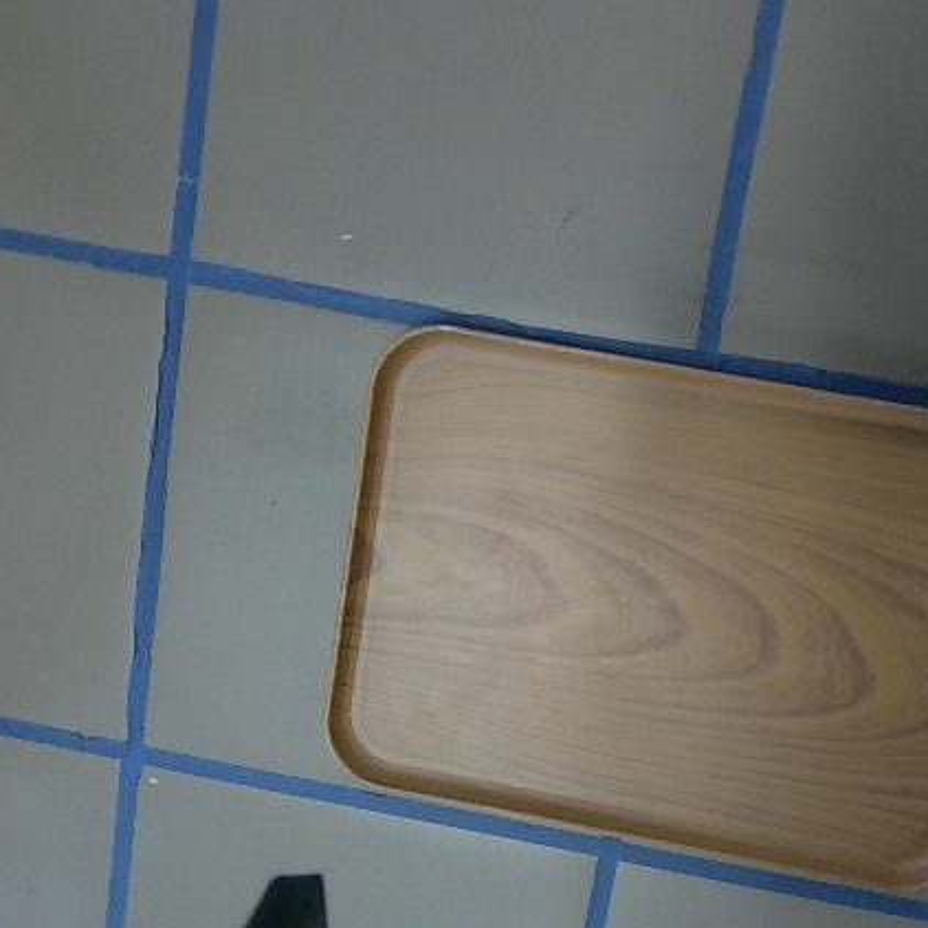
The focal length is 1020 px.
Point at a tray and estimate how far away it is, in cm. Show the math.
Position in the image: (674, 605)
Edge pixels: (646, 841), (729, 376)
Size in the image = sqrt((729 - 646)**2 + (841 - 376)**2) = 472 px
Actual size ~ 22.5 cm
Depth = focal length * actual size / size in the image = 1020 * 22.5 / 472 = 48.6 cm
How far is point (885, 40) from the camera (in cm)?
42.3
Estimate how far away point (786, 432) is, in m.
0.452
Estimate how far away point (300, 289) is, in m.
0.461
